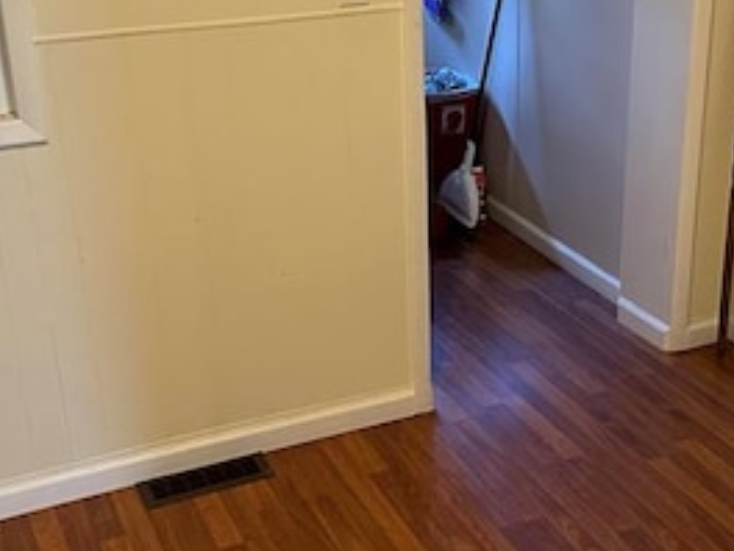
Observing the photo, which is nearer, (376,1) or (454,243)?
(376,1)

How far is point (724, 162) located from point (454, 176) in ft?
4.19

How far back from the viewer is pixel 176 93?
275 cm

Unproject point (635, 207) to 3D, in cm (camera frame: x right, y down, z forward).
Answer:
(82, -21, 362)

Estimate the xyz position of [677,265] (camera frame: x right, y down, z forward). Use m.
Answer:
(0.91, -0.03, 3.48)

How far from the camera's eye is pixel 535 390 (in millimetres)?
3394

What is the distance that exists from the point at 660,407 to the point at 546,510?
61 cm

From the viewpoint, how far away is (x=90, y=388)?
9.60 feet

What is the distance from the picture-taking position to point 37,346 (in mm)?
2836

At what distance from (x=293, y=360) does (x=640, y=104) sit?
1.28 metres

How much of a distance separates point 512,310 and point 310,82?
134cm

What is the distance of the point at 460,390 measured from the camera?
3413 millimetres

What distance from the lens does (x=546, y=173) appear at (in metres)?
4.26

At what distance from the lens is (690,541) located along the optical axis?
8.86 feet

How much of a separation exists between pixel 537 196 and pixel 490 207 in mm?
367

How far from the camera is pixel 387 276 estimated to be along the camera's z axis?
3.14 metres

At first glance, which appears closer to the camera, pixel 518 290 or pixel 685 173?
pixel 685 173

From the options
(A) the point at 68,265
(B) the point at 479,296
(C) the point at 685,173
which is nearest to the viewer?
(A) the point at 68,265

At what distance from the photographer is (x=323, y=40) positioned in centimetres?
284

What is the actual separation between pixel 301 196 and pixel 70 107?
588mm

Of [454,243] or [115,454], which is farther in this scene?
[454,243]

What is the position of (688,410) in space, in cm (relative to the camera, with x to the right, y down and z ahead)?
(89, 37, 325)

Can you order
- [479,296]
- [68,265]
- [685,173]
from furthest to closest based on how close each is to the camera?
[479,296] → [685,173] → [68,265]
